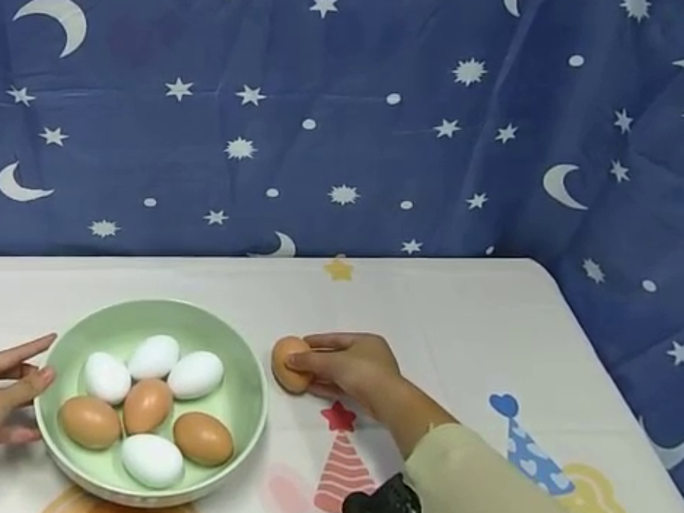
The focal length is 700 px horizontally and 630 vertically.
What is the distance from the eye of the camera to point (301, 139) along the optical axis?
73.1 cm

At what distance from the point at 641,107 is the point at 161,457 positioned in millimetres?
575

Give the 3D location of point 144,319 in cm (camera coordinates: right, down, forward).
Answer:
(-19.8, 7.3, 70.0)

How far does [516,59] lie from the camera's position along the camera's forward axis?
715 mm

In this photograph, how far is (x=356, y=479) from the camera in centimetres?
70.5

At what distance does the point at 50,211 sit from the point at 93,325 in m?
0.160

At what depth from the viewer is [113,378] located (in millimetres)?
667

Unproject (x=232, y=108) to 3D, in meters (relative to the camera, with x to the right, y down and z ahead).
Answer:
(-0.105, -0.160, 0.673)

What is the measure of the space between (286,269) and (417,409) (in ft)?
1.096

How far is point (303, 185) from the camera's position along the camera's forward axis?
2.598ft

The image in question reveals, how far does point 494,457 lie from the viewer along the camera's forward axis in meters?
0.536

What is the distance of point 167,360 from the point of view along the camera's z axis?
695mm

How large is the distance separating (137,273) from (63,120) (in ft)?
0.801

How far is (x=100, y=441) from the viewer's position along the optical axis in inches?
24.88

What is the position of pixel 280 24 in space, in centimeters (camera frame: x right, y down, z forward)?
(-5.1, -22.8, 60.1)

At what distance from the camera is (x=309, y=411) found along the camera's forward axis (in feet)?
2.421
